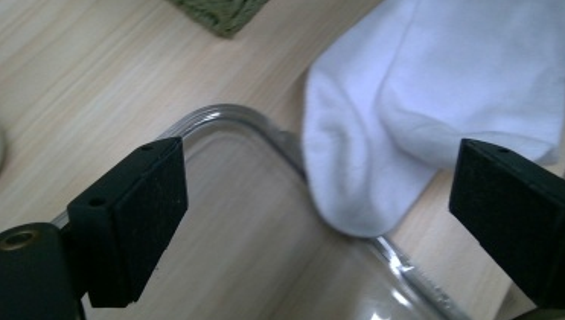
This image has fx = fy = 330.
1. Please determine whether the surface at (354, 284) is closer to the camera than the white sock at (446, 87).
yes
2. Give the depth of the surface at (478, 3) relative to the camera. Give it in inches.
~7.1 inches
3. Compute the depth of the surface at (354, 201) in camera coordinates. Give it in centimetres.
~13.8 centimetres
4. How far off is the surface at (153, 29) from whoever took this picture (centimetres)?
~17.5 centimetres
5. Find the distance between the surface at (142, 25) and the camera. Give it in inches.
~6.9 inches
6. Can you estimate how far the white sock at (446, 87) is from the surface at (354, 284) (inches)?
~4.3 inches
